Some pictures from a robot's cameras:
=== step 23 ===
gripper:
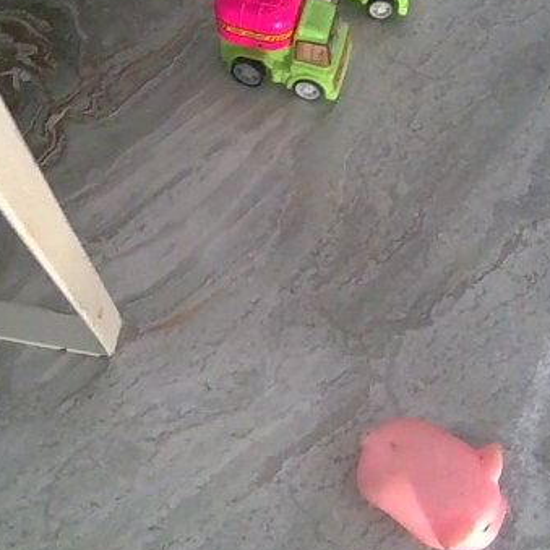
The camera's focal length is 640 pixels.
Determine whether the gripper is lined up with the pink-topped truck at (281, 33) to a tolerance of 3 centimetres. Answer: no
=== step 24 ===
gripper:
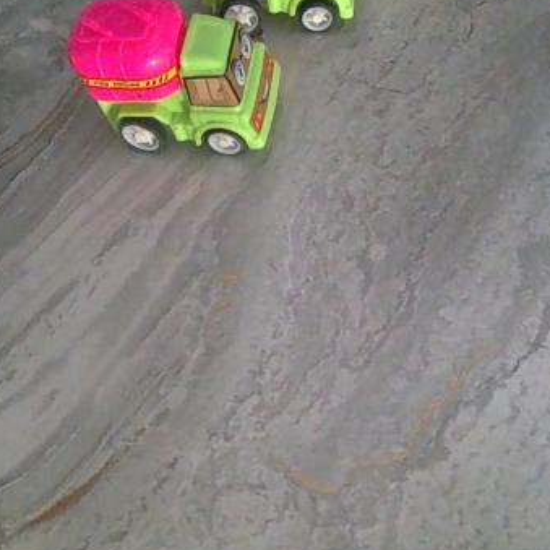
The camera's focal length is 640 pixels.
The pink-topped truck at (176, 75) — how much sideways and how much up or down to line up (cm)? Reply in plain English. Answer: 2.9 centimetres left and 5.1 centimetres up should do it.
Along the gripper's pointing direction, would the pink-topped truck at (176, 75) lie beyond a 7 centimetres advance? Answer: yes
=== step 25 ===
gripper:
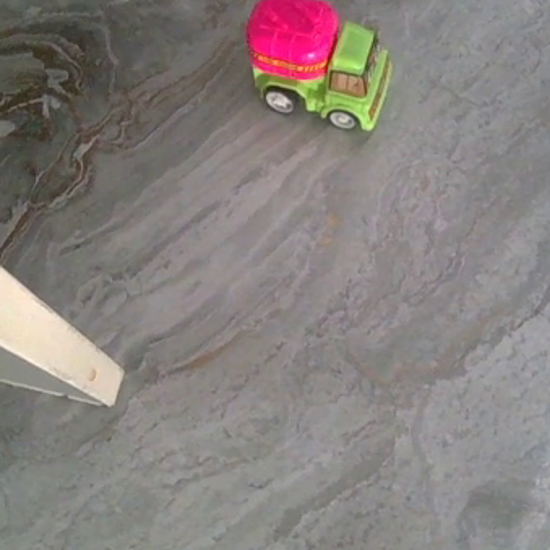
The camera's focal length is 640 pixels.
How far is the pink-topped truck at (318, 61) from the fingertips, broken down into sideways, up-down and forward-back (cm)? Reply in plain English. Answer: 0.8 centimetres right, 4.9 centimetres up and 15.2 centimetres forward from the fingertips.
